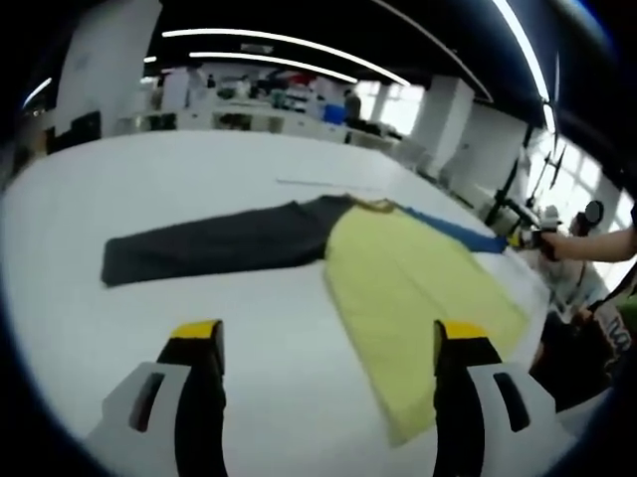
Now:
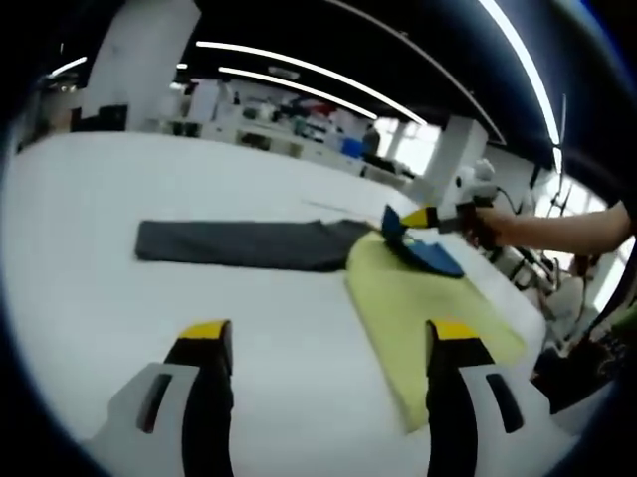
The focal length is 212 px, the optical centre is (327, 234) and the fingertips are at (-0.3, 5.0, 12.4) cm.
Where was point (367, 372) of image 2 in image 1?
[352, 376]
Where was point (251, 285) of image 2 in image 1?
[221, 294]
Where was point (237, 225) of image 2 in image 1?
[205, 224]
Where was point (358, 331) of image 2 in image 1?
[339, 329]
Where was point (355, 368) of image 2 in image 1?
[340, 371]
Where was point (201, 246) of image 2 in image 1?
[170, 258]
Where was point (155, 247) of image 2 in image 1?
[122, 269]
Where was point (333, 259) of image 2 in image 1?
[312, 247]
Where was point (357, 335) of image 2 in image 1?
[339, 334]
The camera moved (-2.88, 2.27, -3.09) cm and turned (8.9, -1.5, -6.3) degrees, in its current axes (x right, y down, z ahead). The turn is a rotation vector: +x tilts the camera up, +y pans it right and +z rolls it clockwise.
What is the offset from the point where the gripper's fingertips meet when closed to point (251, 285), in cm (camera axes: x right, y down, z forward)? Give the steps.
Match in image 1: (221, 294)
Lens distortion: too large to triangulate
Estimated depth ≈ 21.6 cm
Right of the camera ≈ -8.3 cm
Down from the camera ≈ 5.7 cm
From the fingertips = (right, down, depth) - fingertips = (-8.3, 5.7, 21.6) - (-0.3, 5.0, 12.4) = (-8.0, 0.7, 9.2) cm
If I closed now, would that point be between the fingertips? no
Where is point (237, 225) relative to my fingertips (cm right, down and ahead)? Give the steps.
Match in image 1: (205, 224)
Lens distortion: too large to triangulate
Estimated depth ≈ 30.9 cm
Right of the camera ≈ -14.0 cm
Down from the camera ≈ -1.4 cm
From the fingertips = (right, down, depth) - fingertips = (-14.0, -1.4, 30.9) - (-0.3, 5.0, 12.4) = (-13.7, -6.4, 18.5) cm
If I closed now, would that point be between the fingertips? no
